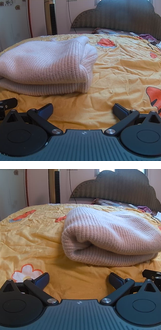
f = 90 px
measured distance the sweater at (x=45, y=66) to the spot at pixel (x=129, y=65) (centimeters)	21.8
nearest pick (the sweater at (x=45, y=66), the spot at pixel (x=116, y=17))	sweater at (x=45, y=66)
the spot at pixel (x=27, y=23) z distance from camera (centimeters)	112.2
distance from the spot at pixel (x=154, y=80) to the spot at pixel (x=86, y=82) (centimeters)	17.9
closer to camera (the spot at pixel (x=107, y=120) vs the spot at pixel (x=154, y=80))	spot at pixel (x=107, y=120)
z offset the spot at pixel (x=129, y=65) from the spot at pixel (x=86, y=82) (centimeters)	10.2
